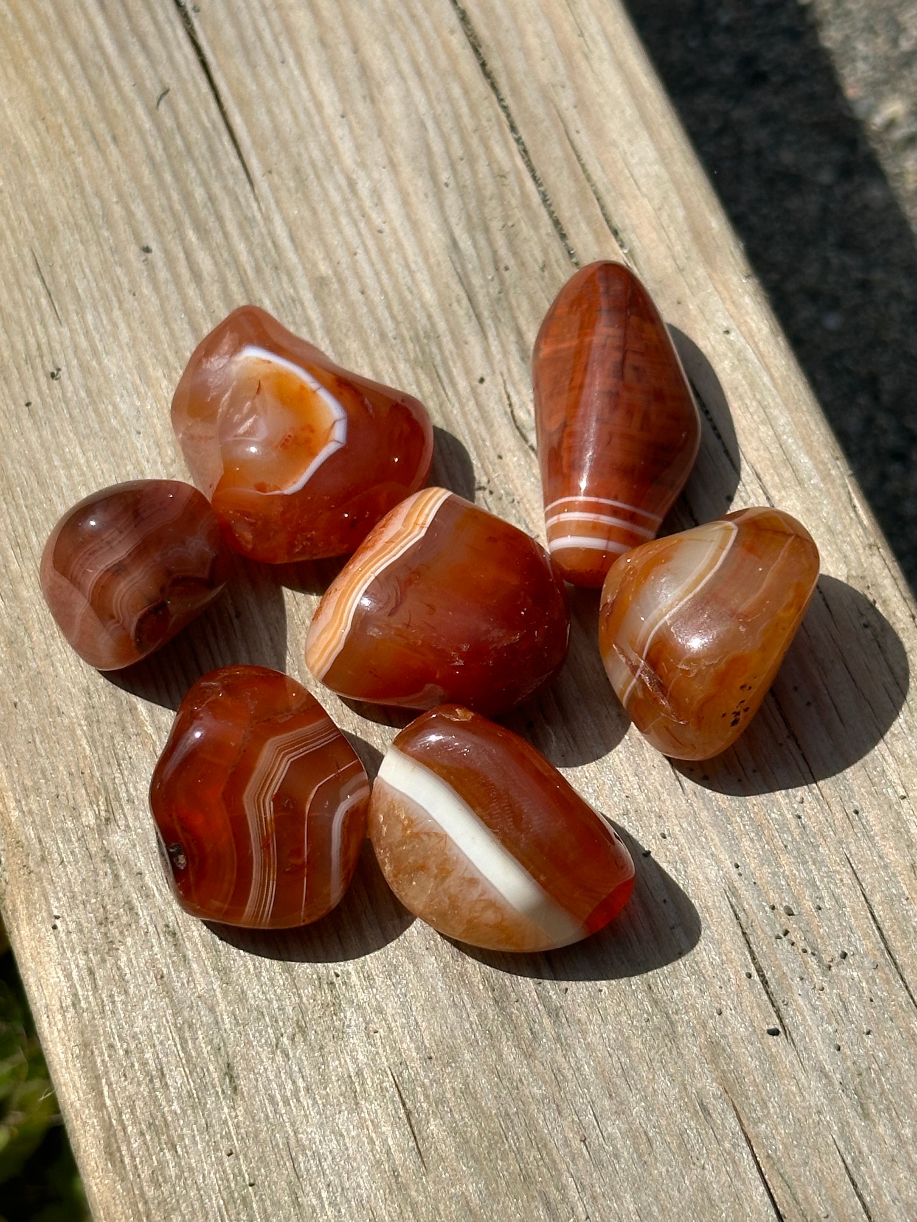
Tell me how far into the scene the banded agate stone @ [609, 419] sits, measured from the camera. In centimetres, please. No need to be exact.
Around 18 cm.
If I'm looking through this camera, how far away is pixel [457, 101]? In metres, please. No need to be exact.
About 0.20 m from the camera.
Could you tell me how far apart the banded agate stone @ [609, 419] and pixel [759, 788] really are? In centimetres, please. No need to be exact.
It's about 4 cm.
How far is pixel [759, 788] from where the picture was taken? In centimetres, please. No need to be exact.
Close to 18 cm.
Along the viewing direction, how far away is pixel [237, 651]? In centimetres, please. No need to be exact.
Estimated at 19 cm.
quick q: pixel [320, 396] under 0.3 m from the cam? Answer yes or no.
Yes
